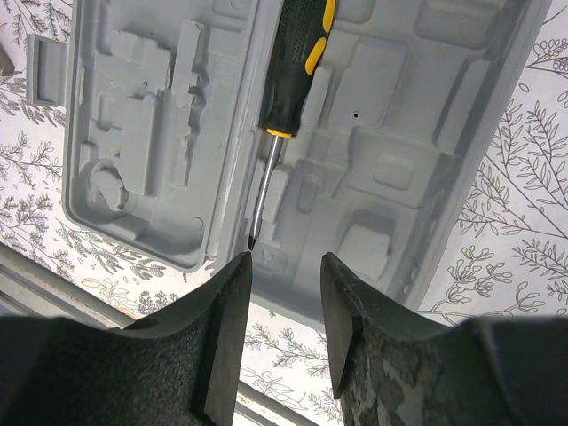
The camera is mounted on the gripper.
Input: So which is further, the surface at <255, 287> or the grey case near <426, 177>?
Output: the surface at <255, 287>
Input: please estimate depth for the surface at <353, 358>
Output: 3.0 in
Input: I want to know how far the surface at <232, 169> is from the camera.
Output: 8.1 in
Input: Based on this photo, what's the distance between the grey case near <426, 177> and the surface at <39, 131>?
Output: 11.4 in
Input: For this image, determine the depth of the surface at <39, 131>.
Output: 10.7 in
